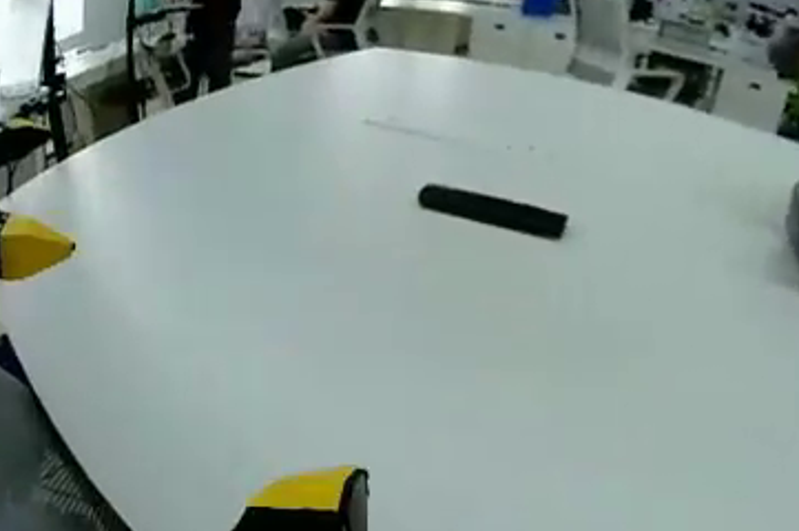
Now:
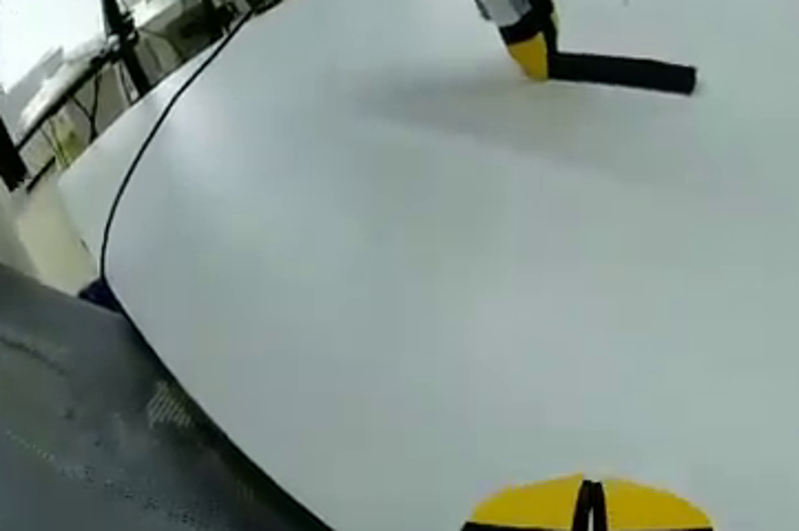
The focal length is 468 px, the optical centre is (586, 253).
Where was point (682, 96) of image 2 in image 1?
[551, 240]
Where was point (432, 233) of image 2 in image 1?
[316, 350]
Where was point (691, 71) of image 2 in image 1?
[562, 219]
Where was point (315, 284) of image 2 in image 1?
[208, 383]
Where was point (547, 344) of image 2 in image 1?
[417, 458]
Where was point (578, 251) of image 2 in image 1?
[447, 377]
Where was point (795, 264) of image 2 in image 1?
[648, 391]
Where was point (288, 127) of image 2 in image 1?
[191, 225]
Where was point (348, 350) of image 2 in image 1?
[236, 448]
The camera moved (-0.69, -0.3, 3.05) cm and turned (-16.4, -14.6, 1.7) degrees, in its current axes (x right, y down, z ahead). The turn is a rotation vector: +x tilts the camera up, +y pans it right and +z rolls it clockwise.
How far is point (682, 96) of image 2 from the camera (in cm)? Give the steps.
Match in image 1: (551, 240)
Lens distortion: too large to triangulate
Depth: about 38.2 cm
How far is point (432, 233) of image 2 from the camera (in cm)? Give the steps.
Match in image 1: (316, 350)
Lens distortion: too large to triangulate
Depth: about 27.6 cm
